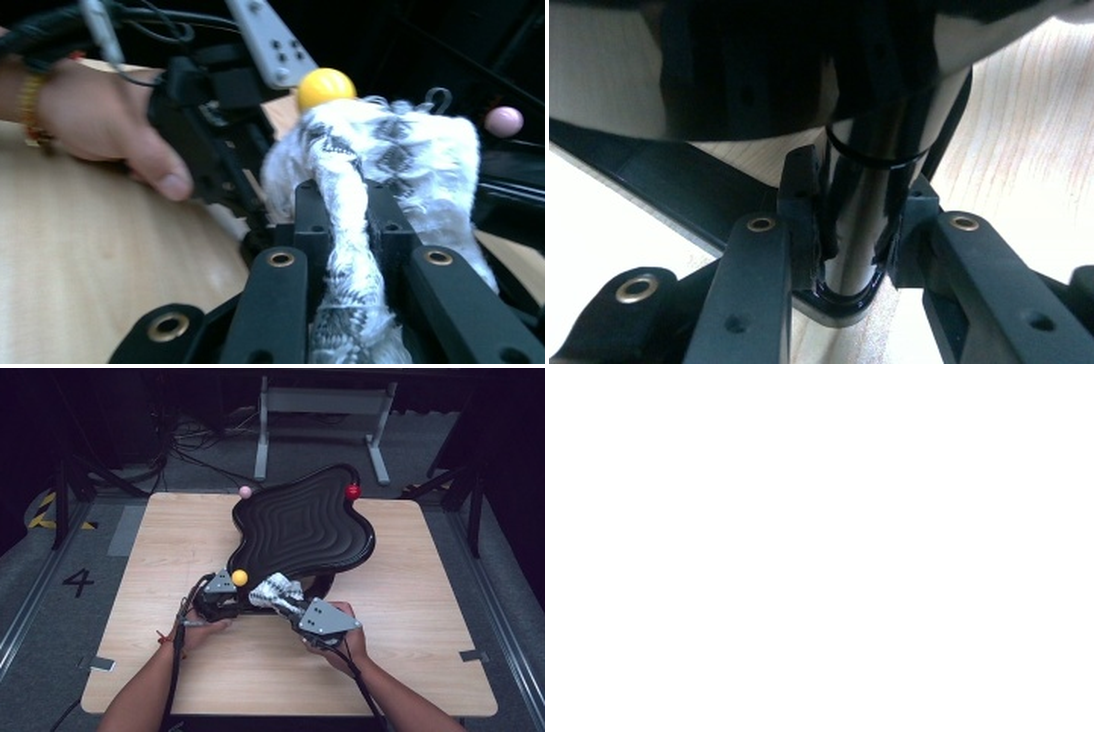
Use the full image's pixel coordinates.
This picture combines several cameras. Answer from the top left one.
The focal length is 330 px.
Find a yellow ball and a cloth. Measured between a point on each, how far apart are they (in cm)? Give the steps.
Yellow ball: at (325, 87), depth ≈ 16.1 cm
Cloth: at (354, 218), depth ≈ 8.5 cm
Offset across the image ≈ 5.6 cm
Depth offset = 16.1 - 8.5 = 7.6 cm
Distance = √(offset across the image² + depth offset²) = √(5.6² + 7.6²) = 9.4 cm
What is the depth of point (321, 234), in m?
0.076
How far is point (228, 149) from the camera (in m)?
0.189
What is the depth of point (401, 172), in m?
0.109
